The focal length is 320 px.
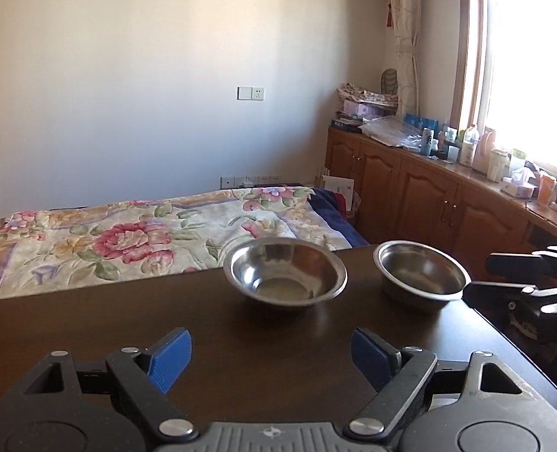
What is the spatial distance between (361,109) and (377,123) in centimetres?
21.2

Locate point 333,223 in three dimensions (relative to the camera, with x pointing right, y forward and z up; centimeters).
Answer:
(21.1, 122.2, 1.0)

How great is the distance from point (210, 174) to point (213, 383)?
6.270 feet

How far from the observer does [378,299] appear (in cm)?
37.2

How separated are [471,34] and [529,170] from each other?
0.922 m

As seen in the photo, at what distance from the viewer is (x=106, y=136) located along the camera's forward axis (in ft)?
5.549

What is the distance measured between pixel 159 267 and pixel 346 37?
1.991 meters

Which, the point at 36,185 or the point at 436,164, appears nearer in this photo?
the point at 436,164

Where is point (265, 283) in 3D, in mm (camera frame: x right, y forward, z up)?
(-16, 379, -68)

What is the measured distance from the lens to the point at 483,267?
3.746 ft

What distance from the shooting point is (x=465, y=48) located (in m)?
1.433

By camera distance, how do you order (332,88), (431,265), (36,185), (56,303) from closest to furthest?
(56,303), (431,265), (36,185), (332,88)

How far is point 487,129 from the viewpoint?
1283 mm

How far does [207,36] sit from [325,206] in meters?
1.283

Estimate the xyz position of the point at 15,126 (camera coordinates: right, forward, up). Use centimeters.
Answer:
(-157.0, 139.2, 65.8)

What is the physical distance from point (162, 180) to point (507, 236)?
189.5 centimetres

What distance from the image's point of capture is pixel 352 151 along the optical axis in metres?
1.991

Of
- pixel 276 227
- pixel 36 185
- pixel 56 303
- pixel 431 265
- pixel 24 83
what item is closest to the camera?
pixel 56 303

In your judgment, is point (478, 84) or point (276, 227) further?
point (478, 84)

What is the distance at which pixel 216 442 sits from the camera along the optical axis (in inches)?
2.03

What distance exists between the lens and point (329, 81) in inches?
81.38

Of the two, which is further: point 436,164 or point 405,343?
point 436,164

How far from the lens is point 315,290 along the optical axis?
14.57 inches
